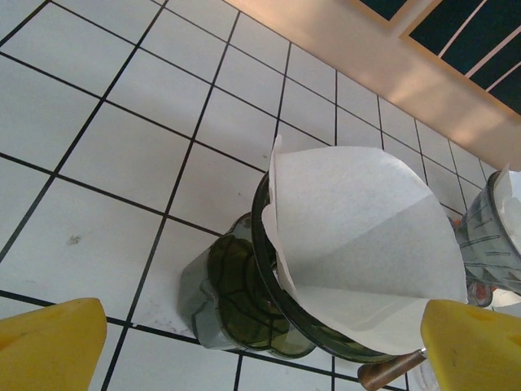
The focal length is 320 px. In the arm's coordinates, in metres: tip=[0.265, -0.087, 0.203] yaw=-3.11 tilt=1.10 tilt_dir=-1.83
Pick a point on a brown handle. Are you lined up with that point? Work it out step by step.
Brown handle: pixel (375, 376)
Where the gripper would land if it went straight down: (134, 364)
Gap right in the picture ≈ 0.192 m
Gap up in the picture ≈ -0.007 m
Picture right, in the arm's axes = (cos(yaw), sin(yaw)) = (cos(-3.11), sin(-3.11)) = (-1.000, -0.032)
Picture up, in the arm's axes = (-sin(yaw), cos(yaw)) = (0.032, -1.000)
Move = gap right · picture right + gap up · picture up = 0.192 · (-1.000, -0.032) + (-0.007) · (0.032, -1.000) = (-0.192, 0.001) m
Target = tip + move = (0.265, -0.087) + (-0.192, 0.001) = (0.073, -0.086) m
Distance to move = √((-0.192)² + 0.001²) = 0.192 m
Lined up (within 0.02 m)? 0.192 ≥ 0.02, so no
